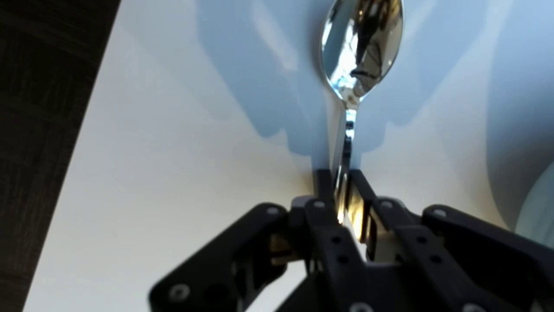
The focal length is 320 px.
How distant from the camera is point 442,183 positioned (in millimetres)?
174

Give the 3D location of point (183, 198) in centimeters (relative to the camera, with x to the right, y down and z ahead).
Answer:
(-5.1, 2.2, 16.8)

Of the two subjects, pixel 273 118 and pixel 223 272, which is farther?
pixel 273 118

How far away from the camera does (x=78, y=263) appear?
0.174 meters

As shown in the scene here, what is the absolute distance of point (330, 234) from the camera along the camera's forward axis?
101mm

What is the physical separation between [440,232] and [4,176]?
96.9 centimetres

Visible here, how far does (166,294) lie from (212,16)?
0.380 feet

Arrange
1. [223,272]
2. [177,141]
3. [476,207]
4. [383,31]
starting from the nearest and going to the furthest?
[223,272] → [383,31] → [177,141] → [476,207]

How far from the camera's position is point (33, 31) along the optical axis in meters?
0.682

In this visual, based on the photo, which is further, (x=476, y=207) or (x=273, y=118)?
(x=476, y=207)

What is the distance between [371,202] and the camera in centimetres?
13.2

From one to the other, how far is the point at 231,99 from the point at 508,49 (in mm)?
138

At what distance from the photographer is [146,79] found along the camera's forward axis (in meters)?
0.149

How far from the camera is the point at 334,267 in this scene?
0.282ft

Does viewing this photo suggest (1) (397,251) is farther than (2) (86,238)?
No

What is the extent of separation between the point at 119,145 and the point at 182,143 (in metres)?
0.031

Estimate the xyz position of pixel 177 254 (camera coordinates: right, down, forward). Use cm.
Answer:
(-5.7, 5.4, 17.7)

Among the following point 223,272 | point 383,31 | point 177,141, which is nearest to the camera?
point 223,272

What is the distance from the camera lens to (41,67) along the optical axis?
0.703 m

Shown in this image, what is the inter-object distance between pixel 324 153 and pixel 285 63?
0.049 meters

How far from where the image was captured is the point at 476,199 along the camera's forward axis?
0.178 m

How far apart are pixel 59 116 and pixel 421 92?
32.19 inches

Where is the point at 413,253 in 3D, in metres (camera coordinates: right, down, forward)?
(0.038, 0.028, 0.091)
